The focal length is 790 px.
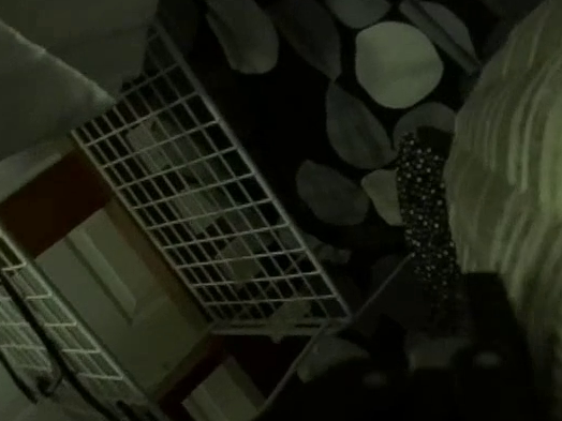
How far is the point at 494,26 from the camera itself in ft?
1.934

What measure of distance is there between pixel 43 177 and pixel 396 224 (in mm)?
421

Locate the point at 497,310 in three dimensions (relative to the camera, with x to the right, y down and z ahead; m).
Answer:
(0.041, 0.019, 0.144)

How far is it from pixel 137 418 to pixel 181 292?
34.9 centimetres

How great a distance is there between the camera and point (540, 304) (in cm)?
12.7

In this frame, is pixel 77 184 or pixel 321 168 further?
pixel 77 184

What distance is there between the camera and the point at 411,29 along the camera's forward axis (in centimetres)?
65.1

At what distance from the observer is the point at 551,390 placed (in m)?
0.121

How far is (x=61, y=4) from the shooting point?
1.876 ft

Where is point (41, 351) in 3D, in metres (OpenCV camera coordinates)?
(-0.199, 0.120, 0.681)

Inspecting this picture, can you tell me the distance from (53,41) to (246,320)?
419 millimetres

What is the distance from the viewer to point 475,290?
156 millimetres

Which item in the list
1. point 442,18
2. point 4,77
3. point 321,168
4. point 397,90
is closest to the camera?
point 4,77

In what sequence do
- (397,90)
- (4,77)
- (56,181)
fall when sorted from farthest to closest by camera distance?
(56,181) > (397,90) > (4,77)

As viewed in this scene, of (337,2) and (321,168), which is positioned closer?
(337,2)

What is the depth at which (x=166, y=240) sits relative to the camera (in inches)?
36.92

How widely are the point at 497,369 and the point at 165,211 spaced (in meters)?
0.835

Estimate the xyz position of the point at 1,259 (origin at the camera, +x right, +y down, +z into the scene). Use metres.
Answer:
(-0.199, 0.036, 0.592)

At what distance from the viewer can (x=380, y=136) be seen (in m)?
0.758

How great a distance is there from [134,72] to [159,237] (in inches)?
14.44

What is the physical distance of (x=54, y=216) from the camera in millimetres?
962

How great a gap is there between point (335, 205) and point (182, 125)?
185mm

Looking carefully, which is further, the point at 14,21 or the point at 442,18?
the point at 442,18
